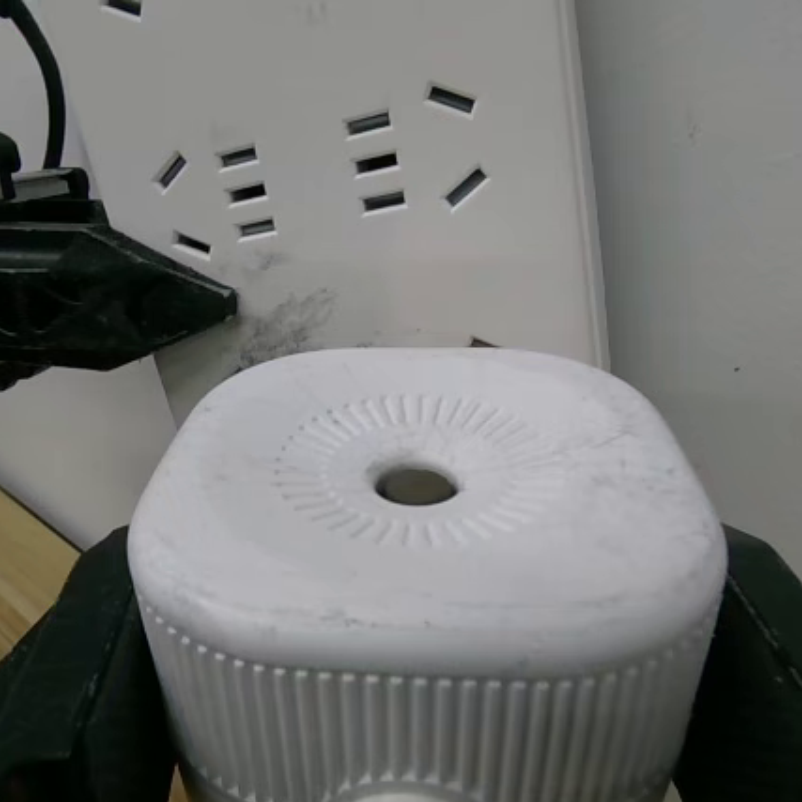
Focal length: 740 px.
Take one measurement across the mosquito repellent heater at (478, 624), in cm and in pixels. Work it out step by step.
Real size ≈ 5.0 cm
Edges: (145, 624), (714, 624)
Apparent size = 714 - 145 = 569 px
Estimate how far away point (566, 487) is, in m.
0.072
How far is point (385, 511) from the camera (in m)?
0.071
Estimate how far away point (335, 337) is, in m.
0.138
